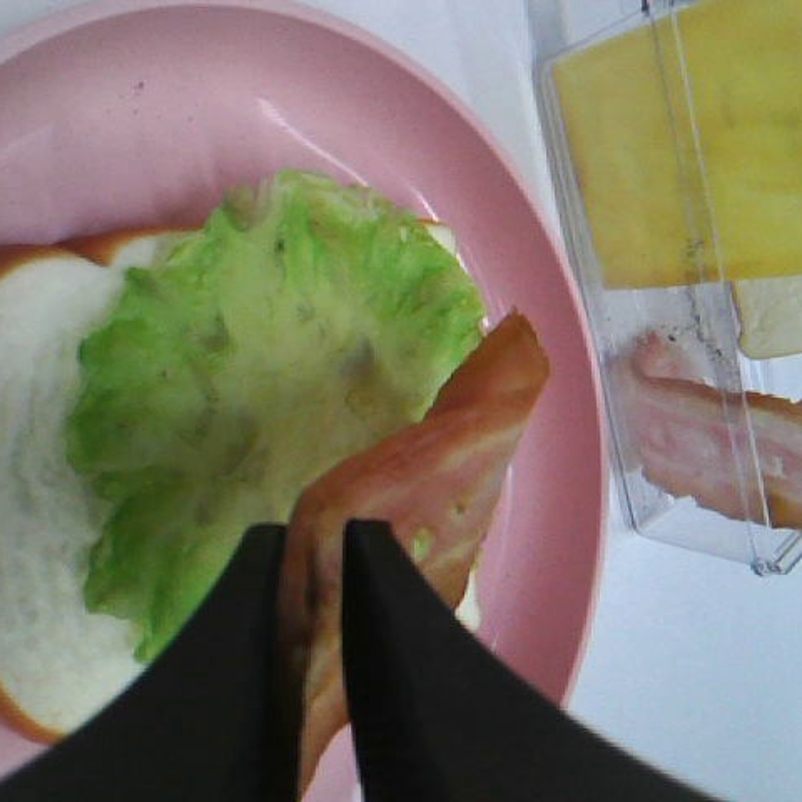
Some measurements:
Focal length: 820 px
[request] Need depth of the frilly green lettuce leaf at (268, 370) from the camera. Tell me briefly.
[reply] Its depth is about 16.7cm.
[request] To center the frilly green lettuce leaf at (268, 370) on the gripper's axis, what sideways and vertical motion is required? Tell me briefly.
[reply] The move is 0.8cm left and 1.2cm up.
